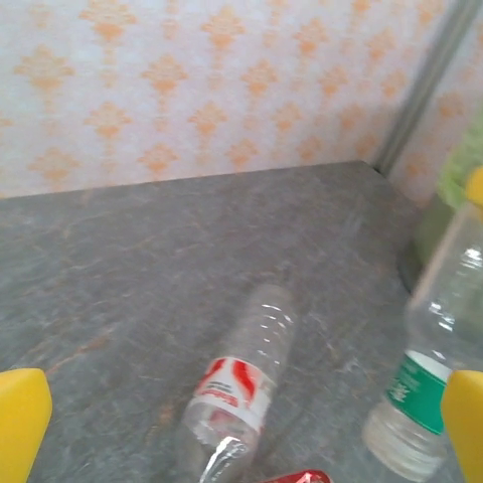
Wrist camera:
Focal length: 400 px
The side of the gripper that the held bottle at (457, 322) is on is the right.
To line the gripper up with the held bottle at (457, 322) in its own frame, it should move 10.2 cm right and 4.5 cm down.
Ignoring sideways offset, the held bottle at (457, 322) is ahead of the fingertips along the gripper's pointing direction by 8.6 cm.
